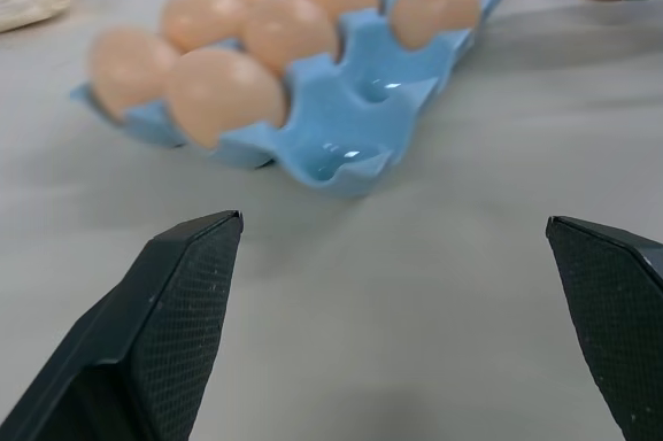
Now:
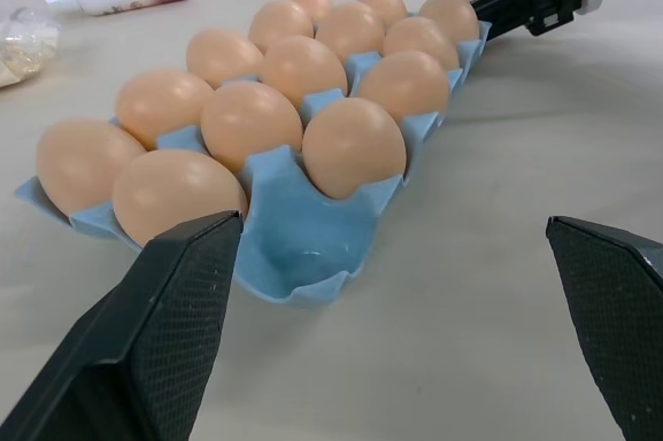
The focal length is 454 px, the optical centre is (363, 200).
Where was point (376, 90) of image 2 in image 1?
[410, 7]
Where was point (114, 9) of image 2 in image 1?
out of view
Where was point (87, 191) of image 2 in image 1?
[137, 91]
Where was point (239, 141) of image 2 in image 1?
[280, 49]
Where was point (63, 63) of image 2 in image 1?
[91, 3]
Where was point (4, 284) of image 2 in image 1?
[56, 185]
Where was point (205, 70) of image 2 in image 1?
out of view
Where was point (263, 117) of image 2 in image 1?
[303, 27]
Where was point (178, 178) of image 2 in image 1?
[227, 73]
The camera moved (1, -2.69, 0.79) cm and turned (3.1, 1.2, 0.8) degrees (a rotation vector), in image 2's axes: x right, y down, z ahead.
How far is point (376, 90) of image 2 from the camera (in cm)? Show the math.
Match in image 1: (410, 7)
Lens distortion: small
Without the rotation = (410, 7) rotated by (-3.1, -1.2, -0.8) degrees = (397, 35)
Parallax in y = 35 - 90 = -55 px
Pixels from centre = 35 - 200 = -165 px
Depth = (focal length * move down - pixels from centre * move ahead) / parallax = (454 * (-2.69) - (-165) * 0.79) / (-55) = (-1221.26 - (-130.35)) / (-55) = -1090.91 / (-55) = 19.8 cm
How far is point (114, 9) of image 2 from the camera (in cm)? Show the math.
Match in image 1: out of view, so can't triangulate
Depth by eye ~ 44.6 cm
